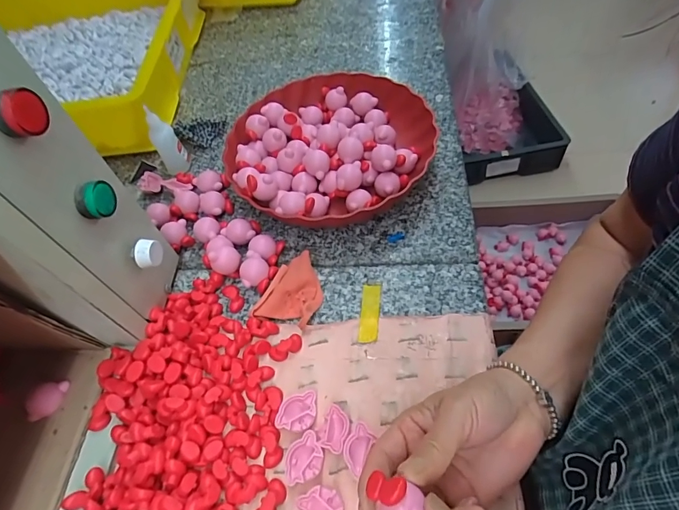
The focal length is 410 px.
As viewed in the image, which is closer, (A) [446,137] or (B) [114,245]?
(B) [114,245]

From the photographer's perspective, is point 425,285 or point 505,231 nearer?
point 425,285

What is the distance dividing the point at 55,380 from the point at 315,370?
23.3 centimetres

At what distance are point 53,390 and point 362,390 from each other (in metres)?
0.27

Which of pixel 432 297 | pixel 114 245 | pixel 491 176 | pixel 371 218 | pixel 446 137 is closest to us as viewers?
pixel 114 245

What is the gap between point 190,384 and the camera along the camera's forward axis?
1.147 feet

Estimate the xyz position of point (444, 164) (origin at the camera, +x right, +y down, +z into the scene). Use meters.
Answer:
(0.129, -0.110, 0.504)

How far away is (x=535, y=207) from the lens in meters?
1.25

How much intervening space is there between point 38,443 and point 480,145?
1.59 m

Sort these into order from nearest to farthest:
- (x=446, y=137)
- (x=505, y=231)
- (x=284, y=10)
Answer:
(x=446, y=137) < (x=284, y=10) < (x=505, y=231)

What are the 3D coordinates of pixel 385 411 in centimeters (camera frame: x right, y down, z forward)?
(3.7, 12.7, 33.3)

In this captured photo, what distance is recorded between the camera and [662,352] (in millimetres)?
236

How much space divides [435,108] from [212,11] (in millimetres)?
575

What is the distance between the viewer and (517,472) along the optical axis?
0.28 meters

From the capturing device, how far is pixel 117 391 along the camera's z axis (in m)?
0.35

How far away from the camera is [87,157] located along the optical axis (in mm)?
323

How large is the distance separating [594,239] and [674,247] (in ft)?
0.51

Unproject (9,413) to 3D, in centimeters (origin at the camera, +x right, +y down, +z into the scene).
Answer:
(-28.3, 13.6, 35.4)

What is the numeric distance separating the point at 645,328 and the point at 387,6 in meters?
0.73

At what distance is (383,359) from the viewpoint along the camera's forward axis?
0.36m

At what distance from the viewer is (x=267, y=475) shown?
1.041ft

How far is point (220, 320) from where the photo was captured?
394 mm
